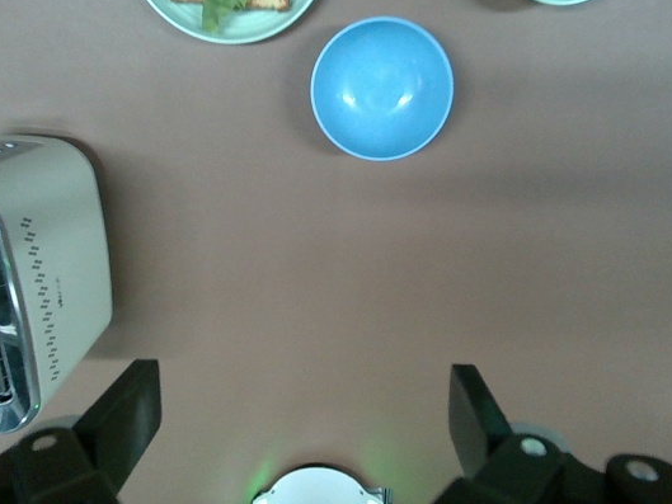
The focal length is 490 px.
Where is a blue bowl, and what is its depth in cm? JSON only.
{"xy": [381, 84], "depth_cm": 51.3}
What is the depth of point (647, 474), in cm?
9.3
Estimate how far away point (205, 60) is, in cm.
51.3
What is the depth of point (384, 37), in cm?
47.5
